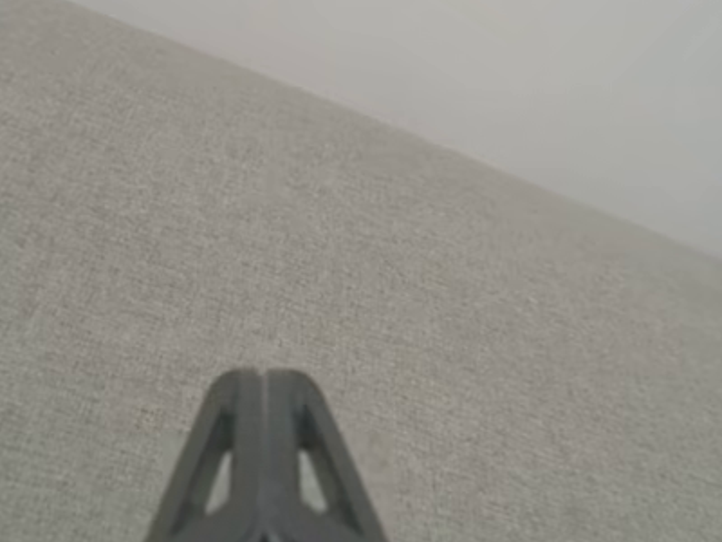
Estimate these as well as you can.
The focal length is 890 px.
Give me the depth of the spot at pixel (118, 414).
Options: 6.2 inches | 4.1 inches | 9.4 inches

9.4 inches

Who is nearer to the camera, the spot at pixel (607, 481) or the spot at pixel (681, 13)?
Options: the spot at pixel (607, 481) | the spot at pixel (681, 13)

the spot at pixel (607, 481)

Checking: how far is the spot at pixel (92, 273) from my camera right now?
Options: 6.4 inches | 10.9 inches

10.9 inches

the spot at pixel (665, 257) or the spot at pixel (499, 445) nearer to camera
Options: the spot at pixel (665, 257) | the spot at pixel (499, 445)

the spot at pixel (499, 445)

Straight-line distance, the spot at pixel (293, 6) to the spot at pixel (118, 414)?
Options: 19.0 inches | 11.6 inches | 31.1 inches | 51.0 inches

19.0 inches

how far away is the spot at pixel (293, 6) from the camera in this shot
Options: 69.2 inches | 42.3 inches | 25.9 inches

25.9 inches

How much distance lies between the spot at pixel (499, 445) and the spot at pixel (681, 13), point to point?
Options: 10.1 inches | 19.2 inches | 5.3 inches

19.2 inches

